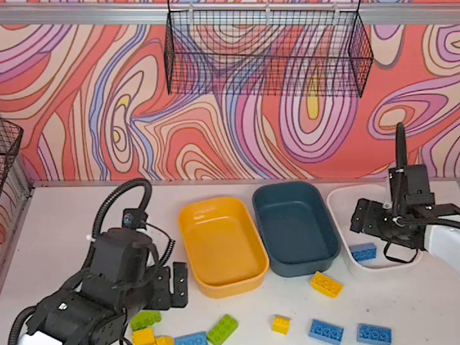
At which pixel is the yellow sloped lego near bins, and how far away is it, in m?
(324, 284), 1.025 m
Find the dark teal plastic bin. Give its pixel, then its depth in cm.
(300, 219), 114.3 cm
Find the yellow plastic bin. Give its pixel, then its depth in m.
(228, 251), 1.101 m
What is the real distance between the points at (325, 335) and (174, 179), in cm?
59.3
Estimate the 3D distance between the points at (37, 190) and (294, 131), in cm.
69.6
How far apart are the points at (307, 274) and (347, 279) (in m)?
0.088
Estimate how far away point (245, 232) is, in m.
1.106
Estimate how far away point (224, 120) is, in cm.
115.4
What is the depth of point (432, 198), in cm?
78.5
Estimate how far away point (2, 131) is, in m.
0.882
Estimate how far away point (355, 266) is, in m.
0.999
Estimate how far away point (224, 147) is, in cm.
121.5
